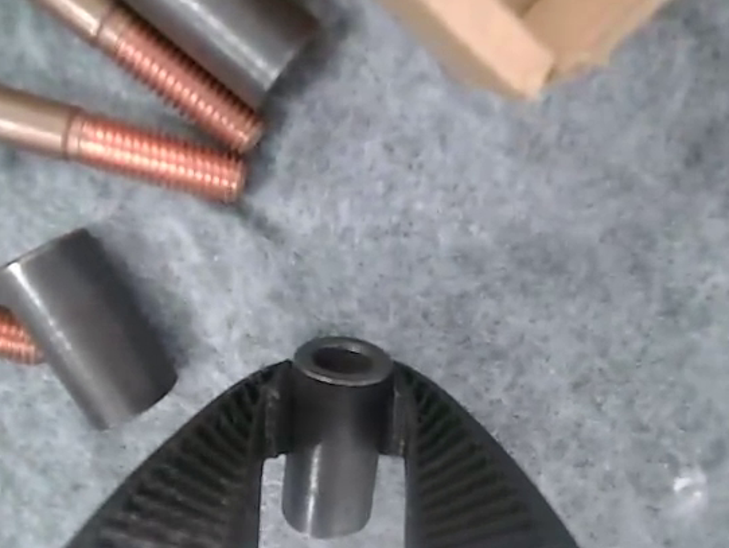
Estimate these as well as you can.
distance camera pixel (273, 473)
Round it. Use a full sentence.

From where the picture was taken, pixel (273, 473) is about 13 cm away.

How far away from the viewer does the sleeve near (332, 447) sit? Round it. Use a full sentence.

The camera is separated from the sleeve near (332, 447) by 11 cm.

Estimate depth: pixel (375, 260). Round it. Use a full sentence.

The depth of pixel (375, 260) is 13 cm.

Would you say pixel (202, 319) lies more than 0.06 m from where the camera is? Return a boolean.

true

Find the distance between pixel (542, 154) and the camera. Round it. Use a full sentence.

The distance from the camera to pixel (542, 154) is 12 cm.

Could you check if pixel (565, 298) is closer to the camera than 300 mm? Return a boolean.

true

